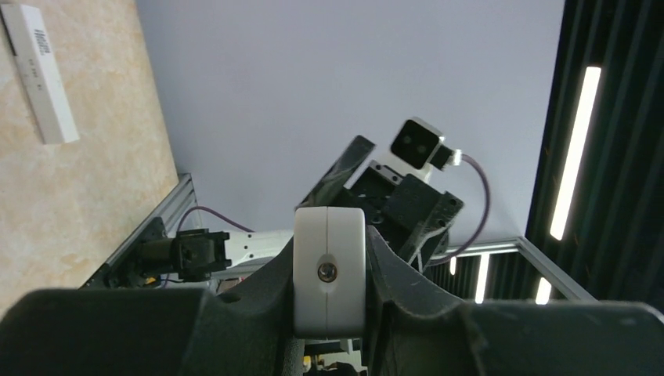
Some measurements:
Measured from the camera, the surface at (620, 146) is 201 cm away.
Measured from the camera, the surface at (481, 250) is 102 cm away.
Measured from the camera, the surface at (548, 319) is 3 cm away.
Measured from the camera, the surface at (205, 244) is 56 cm away.
